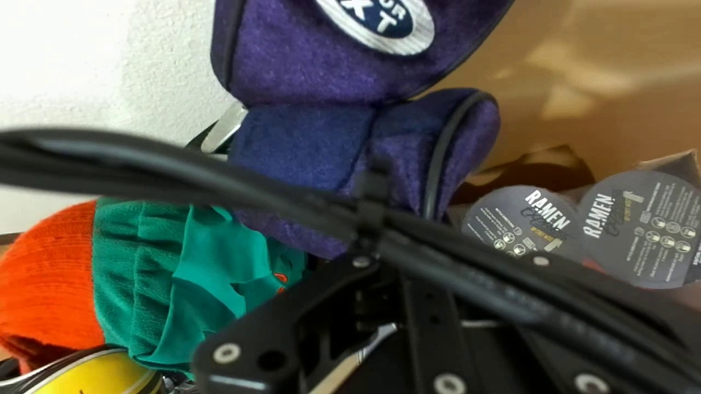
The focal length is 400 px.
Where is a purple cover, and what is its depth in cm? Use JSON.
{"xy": [305, 51], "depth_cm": 19.1}
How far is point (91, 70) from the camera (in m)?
0.511
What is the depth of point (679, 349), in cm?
8.9
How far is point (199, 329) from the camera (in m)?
0.329
